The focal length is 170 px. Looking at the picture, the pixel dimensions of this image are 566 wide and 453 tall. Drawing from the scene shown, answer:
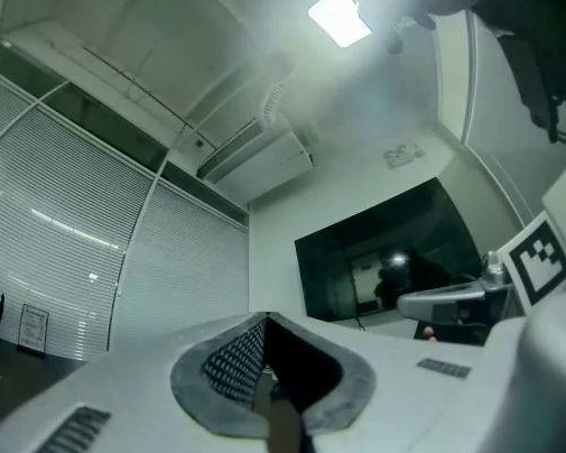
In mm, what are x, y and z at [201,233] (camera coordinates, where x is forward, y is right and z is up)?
(1555, -808, -72)

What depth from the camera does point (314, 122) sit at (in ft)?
6.926

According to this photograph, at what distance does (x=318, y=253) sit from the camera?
4.512 ft

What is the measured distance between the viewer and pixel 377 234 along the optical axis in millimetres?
1149

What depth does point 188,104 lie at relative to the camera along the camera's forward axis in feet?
5.448

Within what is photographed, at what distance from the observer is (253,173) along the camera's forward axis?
188.7 cm

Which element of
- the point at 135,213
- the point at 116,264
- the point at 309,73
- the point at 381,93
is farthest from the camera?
the point at 381,93

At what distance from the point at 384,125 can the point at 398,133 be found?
0.268 metres

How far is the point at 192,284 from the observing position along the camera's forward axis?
1.279 metres

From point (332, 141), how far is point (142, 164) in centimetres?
235.1

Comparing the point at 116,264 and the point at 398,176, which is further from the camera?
the point at 398,176

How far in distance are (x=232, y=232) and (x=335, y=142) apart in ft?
6.169

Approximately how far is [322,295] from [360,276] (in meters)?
0.318

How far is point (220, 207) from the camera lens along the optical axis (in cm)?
194.4

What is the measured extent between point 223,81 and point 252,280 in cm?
236.0

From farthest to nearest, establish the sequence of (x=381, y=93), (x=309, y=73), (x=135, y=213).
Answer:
1. (x=381, y=93)
2. (x=309, y=73)
3. (x=135, y=213)

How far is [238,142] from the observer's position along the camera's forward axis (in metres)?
1.581

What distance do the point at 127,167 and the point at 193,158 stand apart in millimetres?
838

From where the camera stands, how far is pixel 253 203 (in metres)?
2.494

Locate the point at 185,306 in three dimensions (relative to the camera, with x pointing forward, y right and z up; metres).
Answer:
(1.146, -0.771, -0.649)

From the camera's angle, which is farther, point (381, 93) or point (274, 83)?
point (381, 93)

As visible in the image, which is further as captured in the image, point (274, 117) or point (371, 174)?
point (371, 174)

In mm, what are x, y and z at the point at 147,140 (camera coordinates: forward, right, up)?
(1272, -1329, 871)
